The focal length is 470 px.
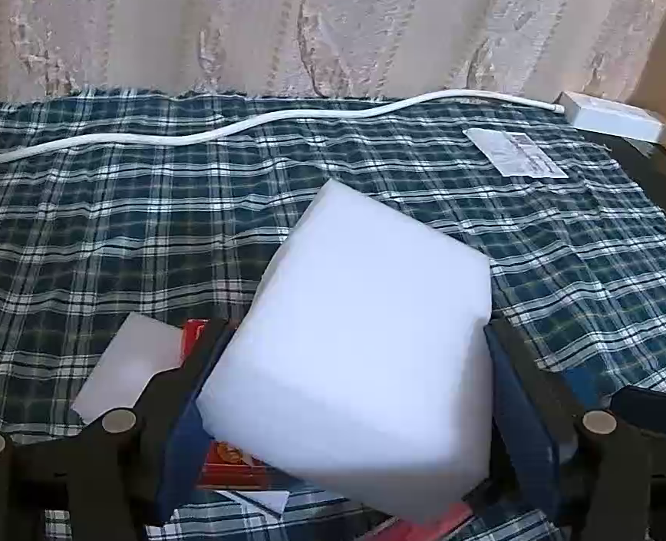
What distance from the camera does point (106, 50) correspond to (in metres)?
0.327

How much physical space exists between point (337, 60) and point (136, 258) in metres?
0.261

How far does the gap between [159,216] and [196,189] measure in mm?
36

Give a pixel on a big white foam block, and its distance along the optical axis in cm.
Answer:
(356,368), 9.2 cm

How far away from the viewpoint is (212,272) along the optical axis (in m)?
0.245

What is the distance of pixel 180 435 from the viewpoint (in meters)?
0.082

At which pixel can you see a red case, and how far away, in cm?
[410,537], 15.0 cm

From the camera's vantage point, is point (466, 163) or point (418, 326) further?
point (466, 163)

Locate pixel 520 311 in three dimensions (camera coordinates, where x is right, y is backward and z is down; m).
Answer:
(0.109, -0.260, 0.026)

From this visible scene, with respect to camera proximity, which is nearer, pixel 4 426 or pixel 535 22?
pixel 4 426

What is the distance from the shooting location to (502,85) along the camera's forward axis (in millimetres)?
448

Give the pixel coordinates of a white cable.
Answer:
(209, 136)

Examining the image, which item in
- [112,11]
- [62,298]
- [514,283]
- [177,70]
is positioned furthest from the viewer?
[177,70]

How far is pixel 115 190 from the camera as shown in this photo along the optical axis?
0.924ft

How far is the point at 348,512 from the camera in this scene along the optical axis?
0.556 feet

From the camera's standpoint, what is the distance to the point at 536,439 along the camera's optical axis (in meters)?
0.078

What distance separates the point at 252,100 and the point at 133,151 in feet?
0.410

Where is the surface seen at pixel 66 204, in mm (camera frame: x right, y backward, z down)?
(-172, -266, -37)

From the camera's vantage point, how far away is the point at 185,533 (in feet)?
0.499

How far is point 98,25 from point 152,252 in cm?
20.9
